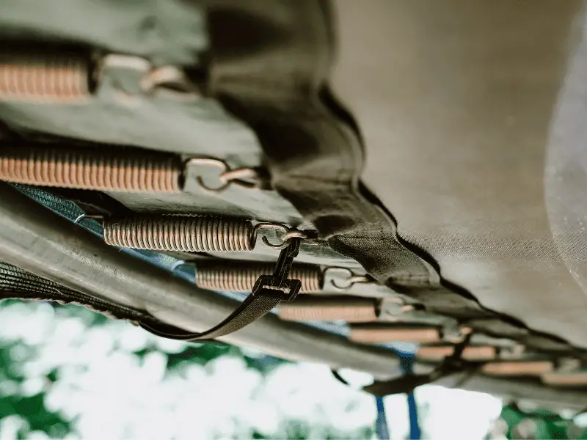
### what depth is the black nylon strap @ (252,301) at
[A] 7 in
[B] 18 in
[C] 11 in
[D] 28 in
[D] 28 in

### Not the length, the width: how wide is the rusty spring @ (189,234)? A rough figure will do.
1 in

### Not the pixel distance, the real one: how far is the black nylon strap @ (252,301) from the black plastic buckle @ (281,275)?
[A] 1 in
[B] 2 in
[A] 1 in

